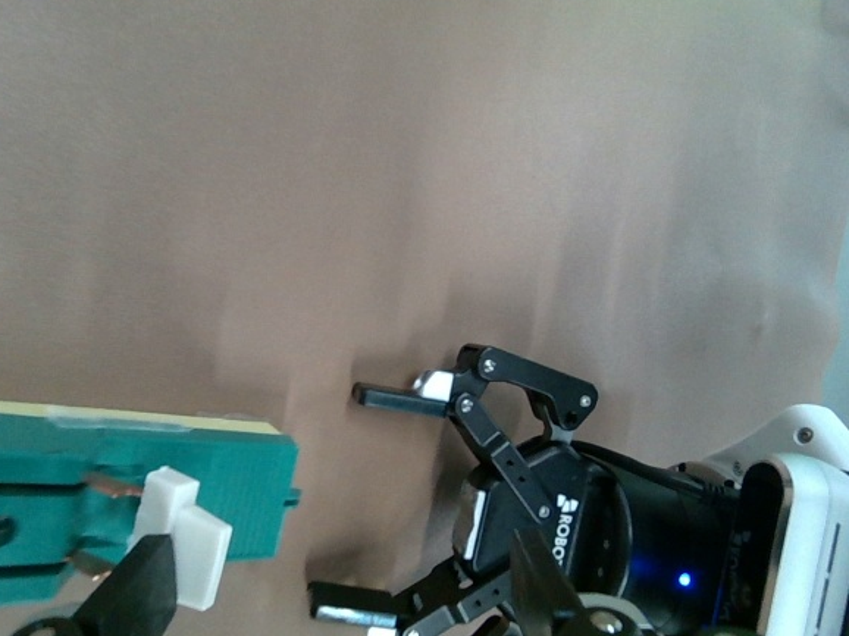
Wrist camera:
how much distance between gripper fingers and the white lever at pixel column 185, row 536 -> Close to 4.4 centimeters.
